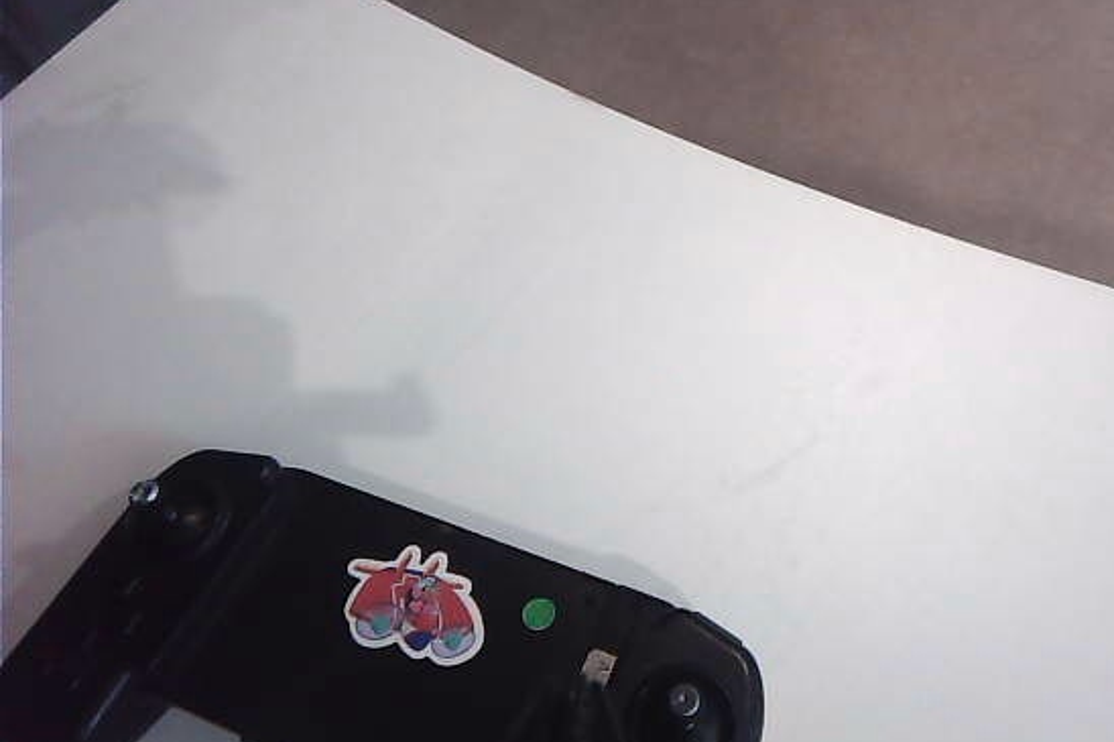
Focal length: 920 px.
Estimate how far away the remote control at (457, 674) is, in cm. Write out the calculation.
Actual size: about 22.1 cm
Edges: (54, 600), (762, 731)
Size in the image = sqrt((762 - 54)^2 + (731 - 600)^2) = 720 px
Distance = focal length * actual size / size in the image = 920 * 22.1 / 720 = 28.2 cm
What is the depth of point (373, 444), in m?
0.349
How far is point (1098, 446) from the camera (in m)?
0.325
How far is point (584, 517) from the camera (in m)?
0.328
